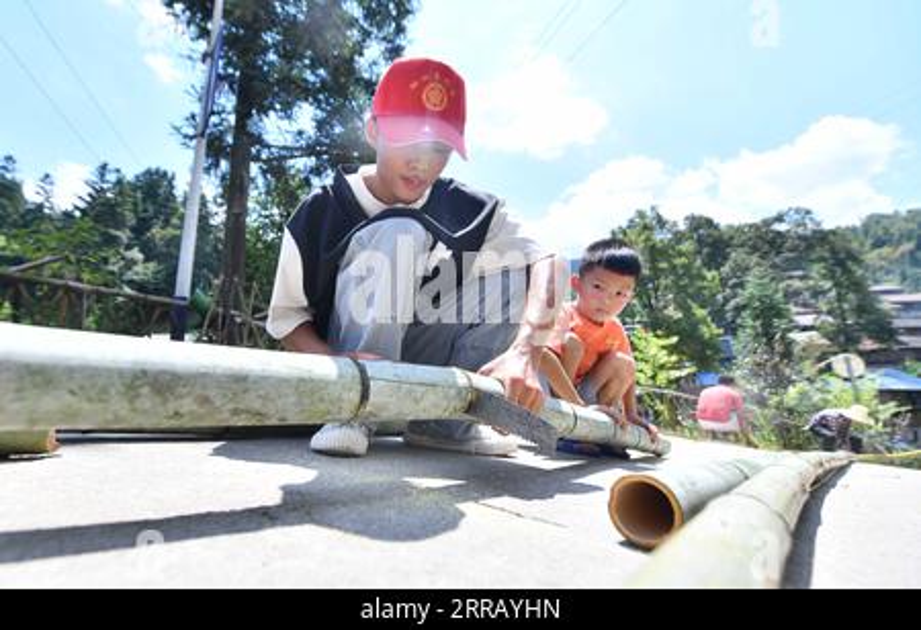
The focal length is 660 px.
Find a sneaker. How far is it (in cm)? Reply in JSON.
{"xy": [459, 438], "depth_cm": 142.2}
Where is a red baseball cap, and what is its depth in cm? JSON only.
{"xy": [422, 105], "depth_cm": 139.7}
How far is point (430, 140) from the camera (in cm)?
136.5
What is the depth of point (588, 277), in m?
1.939
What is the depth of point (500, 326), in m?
1.455
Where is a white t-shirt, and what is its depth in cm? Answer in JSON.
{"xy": [486, 264], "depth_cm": 149.6}
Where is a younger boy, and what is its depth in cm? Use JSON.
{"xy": [598, 336], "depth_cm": 187.8}
